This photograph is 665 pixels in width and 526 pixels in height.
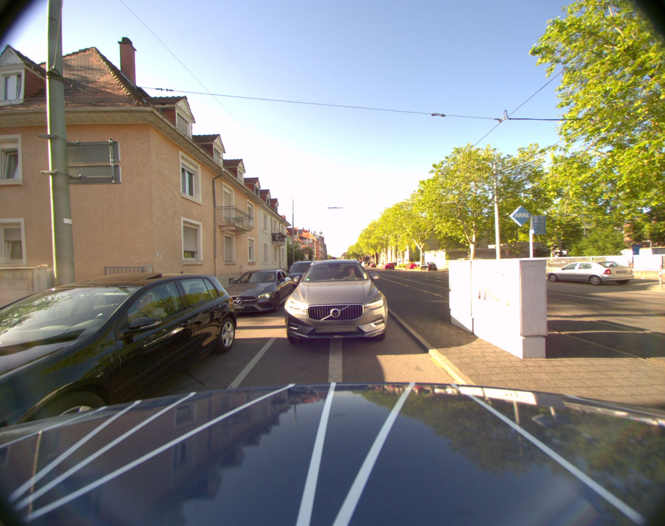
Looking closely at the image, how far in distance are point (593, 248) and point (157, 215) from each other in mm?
33210

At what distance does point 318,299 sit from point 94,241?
10542mm

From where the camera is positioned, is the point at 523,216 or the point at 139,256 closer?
the point at 139,256

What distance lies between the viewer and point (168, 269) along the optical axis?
10.2 metres

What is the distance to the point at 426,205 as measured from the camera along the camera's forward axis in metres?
26.9

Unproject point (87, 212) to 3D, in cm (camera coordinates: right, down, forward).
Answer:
(-968, -210, 919)

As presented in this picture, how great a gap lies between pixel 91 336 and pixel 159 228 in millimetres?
7946

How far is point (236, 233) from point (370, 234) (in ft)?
205

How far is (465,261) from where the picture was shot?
37.1 meters

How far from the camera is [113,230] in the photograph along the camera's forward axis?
9215 millimetres

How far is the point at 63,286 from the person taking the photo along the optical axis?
230 inches

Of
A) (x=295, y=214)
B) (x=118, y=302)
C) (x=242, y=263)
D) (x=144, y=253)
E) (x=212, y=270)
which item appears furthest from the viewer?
(x=295, y=214)

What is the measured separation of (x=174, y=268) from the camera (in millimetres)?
10511

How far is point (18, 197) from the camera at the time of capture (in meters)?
9.20

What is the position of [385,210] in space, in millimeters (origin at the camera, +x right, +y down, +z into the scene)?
(13818, -14783, 62749)

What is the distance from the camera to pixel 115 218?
30.1ft

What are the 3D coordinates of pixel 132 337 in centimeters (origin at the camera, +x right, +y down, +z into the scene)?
(-205, 73, 238)

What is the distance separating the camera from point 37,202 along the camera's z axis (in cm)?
921

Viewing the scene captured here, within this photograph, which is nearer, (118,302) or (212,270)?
(118,302)

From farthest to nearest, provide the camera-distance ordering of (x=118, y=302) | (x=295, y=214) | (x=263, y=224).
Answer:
(x=295, y=214) → (x=263, y=224) → (x=118, y=302)

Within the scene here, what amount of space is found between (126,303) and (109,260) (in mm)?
9293

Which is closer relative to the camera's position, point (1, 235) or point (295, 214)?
point (1, 235)

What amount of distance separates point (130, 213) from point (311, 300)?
947 cm
